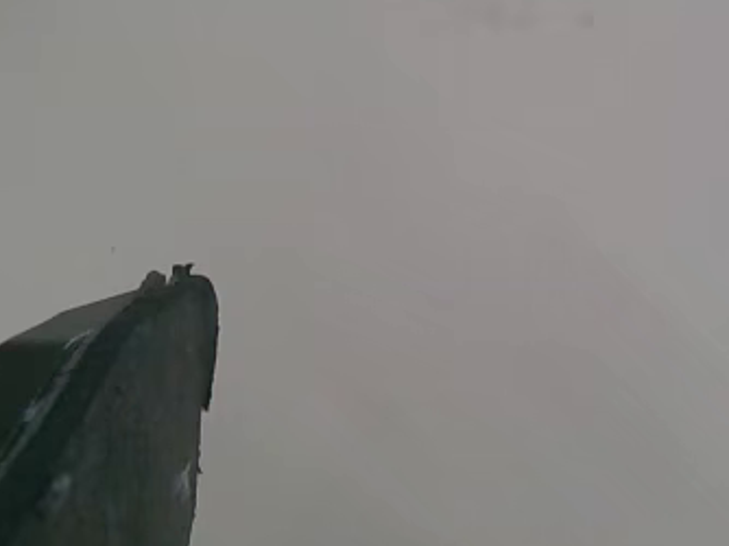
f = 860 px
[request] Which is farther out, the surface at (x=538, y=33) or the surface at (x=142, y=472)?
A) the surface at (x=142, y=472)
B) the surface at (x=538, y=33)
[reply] B
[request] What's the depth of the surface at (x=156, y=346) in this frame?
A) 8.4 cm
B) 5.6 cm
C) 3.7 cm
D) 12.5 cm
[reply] A
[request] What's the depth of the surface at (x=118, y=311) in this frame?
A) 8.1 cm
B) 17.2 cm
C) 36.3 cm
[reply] A
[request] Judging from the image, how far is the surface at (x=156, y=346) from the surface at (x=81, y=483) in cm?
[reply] 1.9 cm
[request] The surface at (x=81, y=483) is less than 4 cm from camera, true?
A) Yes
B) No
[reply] B
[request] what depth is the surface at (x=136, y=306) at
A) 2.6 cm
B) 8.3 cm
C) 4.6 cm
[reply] B
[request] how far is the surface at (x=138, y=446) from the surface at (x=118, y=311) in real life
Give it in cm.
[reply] 1.2 cm
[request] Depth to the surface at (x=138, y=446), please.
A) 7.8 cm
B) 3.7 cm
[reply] A
